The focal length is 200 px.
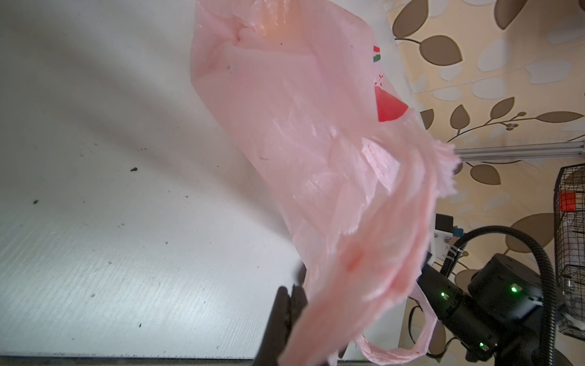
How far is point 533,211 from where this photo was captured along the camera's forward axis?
2.040ft

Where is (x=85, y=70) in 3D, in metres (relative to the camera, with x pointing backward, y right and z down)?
(-0.155, -0.157, -0.080)

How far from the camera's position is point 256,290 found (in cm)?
26.6

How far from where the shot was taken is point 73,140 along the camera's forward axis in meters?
0.152

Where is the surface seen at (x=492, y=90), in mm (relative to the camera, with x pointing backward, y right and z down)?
(-578, 572, -247)

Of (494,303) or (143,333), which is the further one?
(494,303)

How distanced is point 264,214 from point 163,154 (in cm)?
13.3

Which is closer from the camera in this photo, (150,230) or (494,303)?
(150,230)

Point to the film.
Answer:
(301,127)

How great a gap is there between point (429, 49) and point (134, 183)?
0.720m

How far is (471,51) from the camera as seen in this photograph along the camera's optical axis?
0.522 meters

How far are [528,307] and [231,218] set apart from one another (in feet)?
1.161

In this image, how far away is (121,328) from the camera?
174 mm

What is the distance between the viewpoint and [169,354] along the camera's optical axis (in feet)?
0.655

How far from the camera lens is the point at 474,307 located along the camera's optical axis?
271mm

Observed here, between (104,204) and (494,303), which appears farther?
(494,303)

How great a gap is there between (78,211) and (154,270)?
7.5cm

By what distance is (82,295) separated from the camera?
6.19 inches
